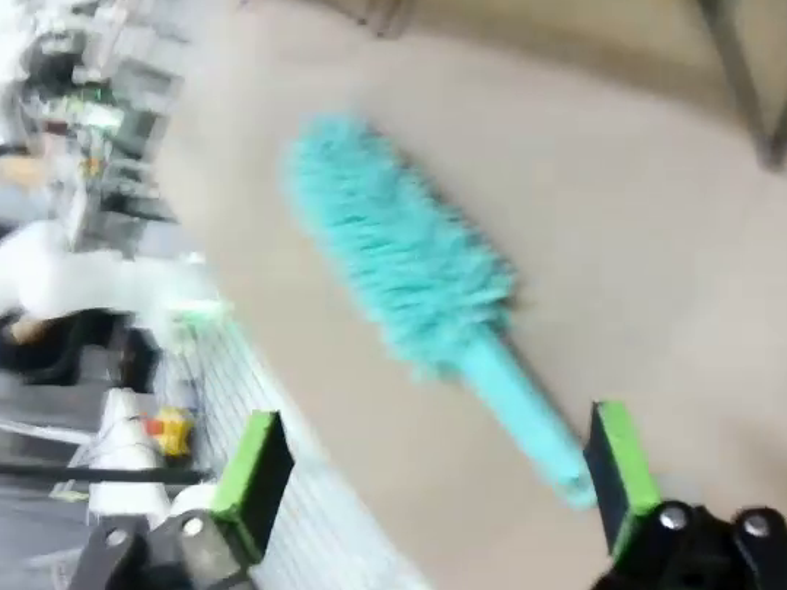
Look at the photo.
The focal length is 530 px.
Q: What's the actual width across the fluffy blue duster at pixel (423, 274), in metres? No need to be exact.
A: roughly 0.10 m
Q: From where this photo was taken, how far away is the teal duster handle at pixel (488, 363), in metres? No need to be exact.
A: roughly 0.35 m
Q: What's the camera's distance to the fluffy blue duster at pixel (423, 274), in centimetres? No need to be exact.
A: roughly 39 cm
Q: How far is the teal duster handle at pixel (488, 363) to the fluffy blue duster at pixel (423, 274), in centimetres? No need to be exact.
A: roughly 9 cm
